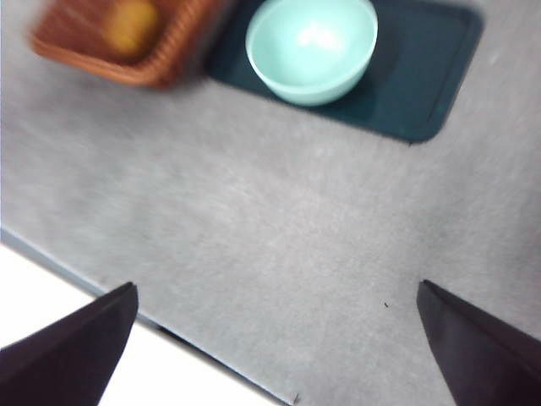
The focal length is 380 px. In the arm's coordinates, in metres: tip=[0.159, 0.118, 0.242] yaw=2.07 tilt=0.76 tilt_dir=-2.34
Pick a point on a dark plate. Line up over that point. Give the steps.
Dark plate: at (423, 76)
Going straight down, the gripper lands at: (345, 323)
Offset right in the picture ≈ 0.086 m
Offset up in the picture ≈ 0.230 m
Picture right, in the arm's axes = (cos(yaw), sin(yaw)) = (cos(2.07), sin(2.07)) = (-0.479, 0.878)
Picture up, in the arm's axes = (-sin(yaw), cos(yaw)) = (-0.878, -0.479)
Move = offset right × picture right + offset up × picture up = 0.086 × (-0.479, 0.878) + 0.230 × (-0.878, -0.479) = (-0.243, -0.035) m
Target = tip + move = (0.159, 0.118) + (-0.243, -0.035) = (-0.084, 0.083) m
Distance to move = √((-0.243)² + (-0.035)²) = 0.246 m
Lined up before the move (within 0.02 m)? 0.246 ≥ 0.02, so no
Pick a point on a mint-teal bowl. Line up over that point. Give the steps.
Mint-teal bowl: at (312, 46)
Going straight down, the gripper lands at: (345, 323)
Offset right in the picture ≈ -0.018 m
Offset up in the picture ≈ 0.275 m
Picture right, in the arm's axes = (cos(yaw), sin(yaw)) = (cos(2.07), sin(2.07)) = (-0.479, 0.878)
Picture up, in the arm's axes = (-sin(yaw), cos(yaw)) = (-0.878, -0.479)
Move = offset right × picture right + offset up × picture up = -0.018 × (-0.479, 0.878) + 0.275 × (-0.878, -0.479) = (-0.233, -0.148) m
Target = tip + move = (0.159, 0.118) + (-0.233, -0.148) = (-0.074, -0.030) m
Distance to move = √((-0.233)² + (-0.148)²) = 0.276 m
Lined up before the move (within 0.02 m)? 0.276 ≥ 0.02, so no
